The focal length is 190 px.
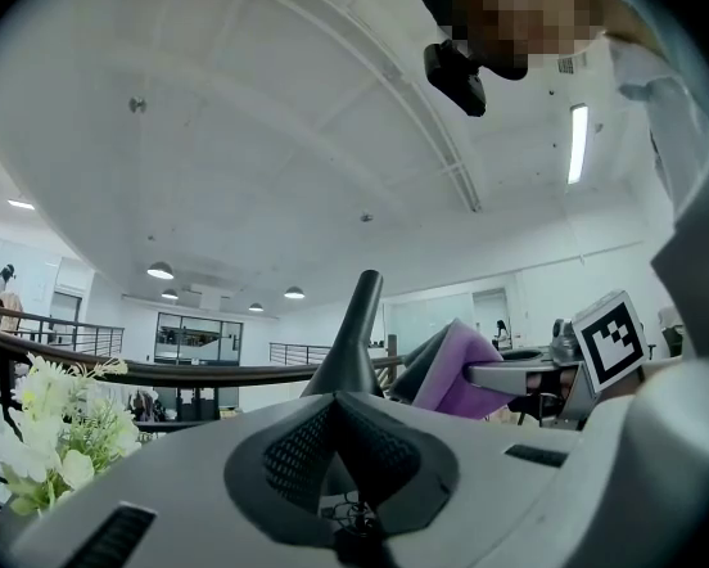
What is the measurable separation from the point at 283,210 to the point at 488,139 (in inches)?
137.16

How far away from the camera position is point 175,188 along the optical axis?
2273 mm

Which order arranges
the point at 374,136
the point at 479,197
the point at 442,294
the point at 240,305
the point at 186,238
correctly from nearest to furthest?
the point at 374,136
the point at 479,197
the point at 186,238
the point at 442,294
the point at 240,305

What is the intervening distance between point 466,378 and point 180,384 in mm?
814

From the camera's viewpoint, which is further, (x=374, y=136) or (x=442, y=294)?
(x=442, y=294)

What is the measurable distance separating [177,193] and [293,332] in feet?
17.283

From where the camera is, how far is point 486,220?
3084 millimetres

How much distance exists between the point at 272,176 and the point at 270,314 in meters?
5.277

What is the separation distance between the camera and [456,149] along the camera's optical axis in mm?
2056

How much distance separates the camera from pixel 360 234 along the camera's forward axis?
4372mm

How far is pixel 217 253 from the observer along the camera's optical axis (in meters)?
4.411

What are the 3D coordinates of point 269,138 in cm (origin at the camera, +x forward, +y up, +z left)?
(203.5, 192.3, 106.7)

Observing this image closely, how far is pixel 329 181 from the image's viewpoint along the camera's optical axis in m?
2.880

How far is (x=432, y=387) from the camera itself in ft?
0.651

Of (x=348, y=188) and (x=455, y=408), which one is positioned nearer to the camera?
(x=455, y=408)

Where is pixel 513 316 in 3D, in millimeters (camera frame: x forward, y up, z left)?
(3968, -745, -3854)

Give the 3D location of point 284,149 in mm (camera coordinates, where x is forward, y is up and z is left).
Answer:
(2246, 1858, 920)

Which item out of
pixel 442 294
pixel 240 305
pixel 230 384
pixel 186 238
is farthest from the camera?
pixel 240 305

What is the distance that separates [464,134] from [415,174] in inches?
38.43

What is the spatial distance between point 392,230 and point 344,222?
1094 mm

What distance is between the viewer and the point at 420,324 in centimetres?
538.3

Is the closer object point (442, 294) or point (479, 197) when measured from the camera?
point (479, 197)

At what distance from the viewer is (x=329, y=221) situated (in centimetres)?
386.7
